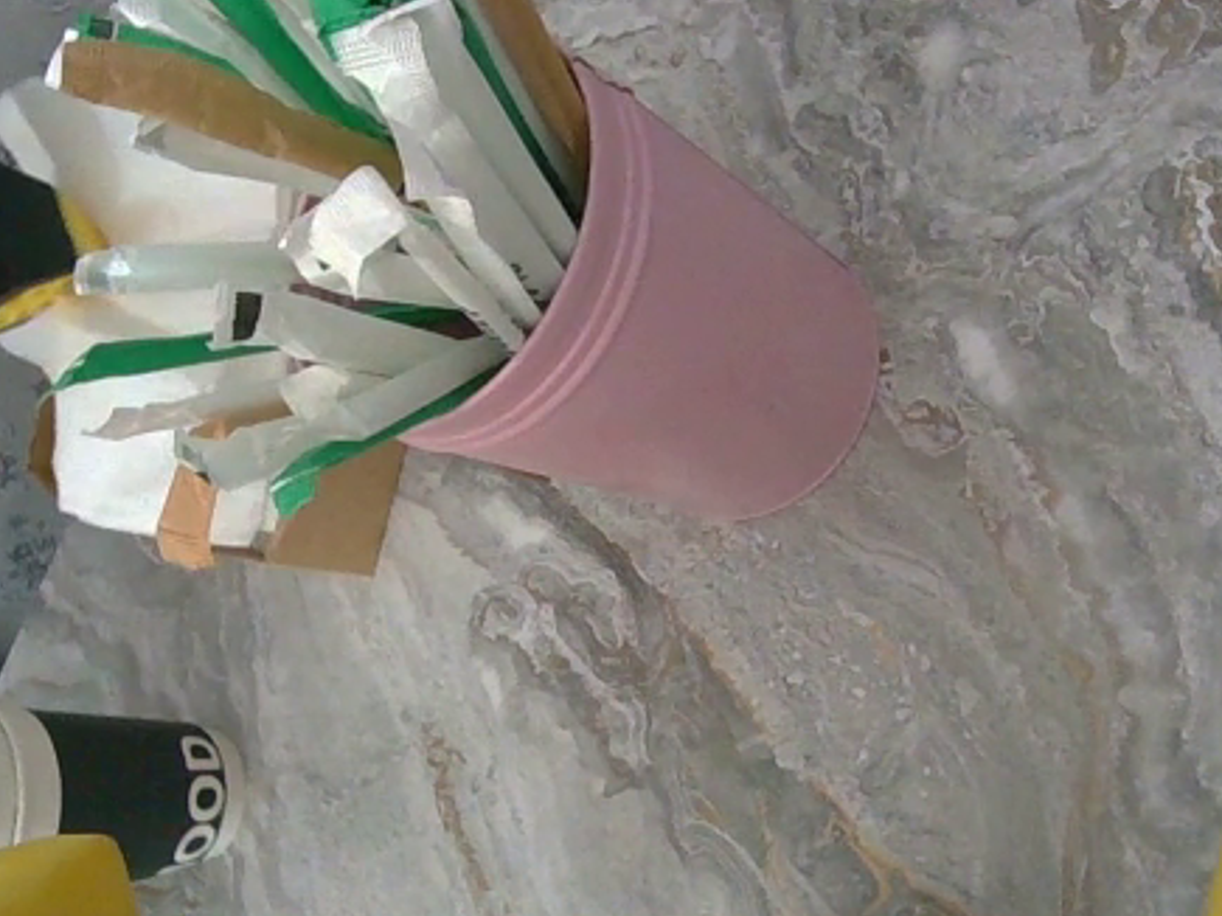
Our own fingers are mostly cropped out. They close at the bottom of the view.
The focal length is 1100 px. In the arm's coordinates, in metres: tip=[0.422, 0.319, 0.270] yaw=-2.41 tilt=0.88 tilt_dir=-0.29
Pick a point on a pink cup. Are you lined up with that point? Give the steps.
Pink cup: at (700, 338)
Where the gripper would land if lowered straight down: (1168, 796)
Gap right in the picture ~ -0.080 m
Gap up in the picture ~ 0.116 m
Picture right, in the arm's axes = (cos(yaw), sin(yaw)) = (cos(-2.41), sin(-2.41)) = (-0.744, -0.668)
Picture up, in the arm's axes = (-sin(yaw), cos(yaw)) = (0.668, -0.744)
Move = gap right * picture right + gap up * picture up = -0.080 * (-0.744, -0.668) + 0.116 * (0.668, -0.744) = (0.137, -0.033) m
New position = tip + move = (0.422, 0.319) + (0.137, -0.033) = (0.559, 0.286) m
Length of the move = sqrt(0.137**2 + (-0.033)**2) = 0.141 m
Lined up (within 0.02 m)? 0.141 >= 0.02, so no
